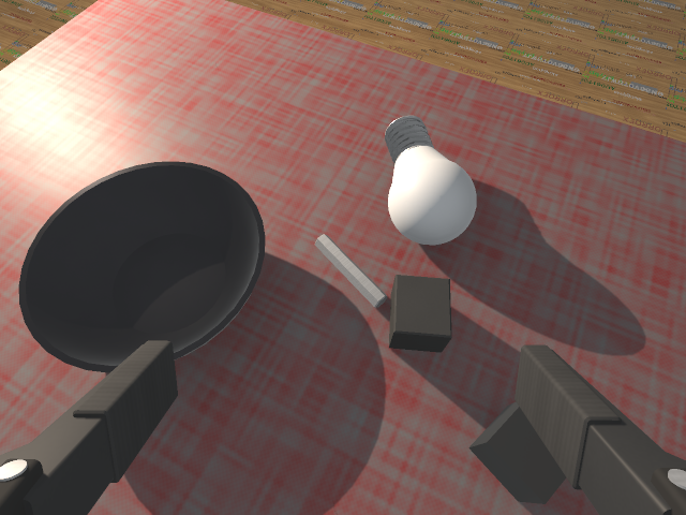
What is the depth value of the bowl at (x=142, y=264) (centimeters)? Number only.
23.4
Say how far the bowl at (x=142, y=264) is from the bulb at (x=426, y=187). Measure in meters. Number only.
0.163
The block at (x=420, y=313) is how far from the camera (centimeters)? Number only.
19.5
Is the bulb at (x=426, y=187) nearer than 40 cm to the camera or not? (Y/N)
Y
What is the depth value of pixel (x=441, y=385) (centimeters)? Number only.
20.4
